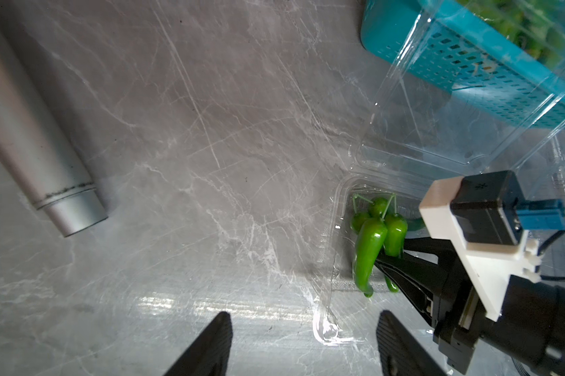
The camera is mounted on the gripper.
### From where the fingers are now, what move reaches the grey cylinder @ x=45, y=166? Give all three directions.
Go 15.5 cm left, 4.4 cm up and 6.4 cm forward.

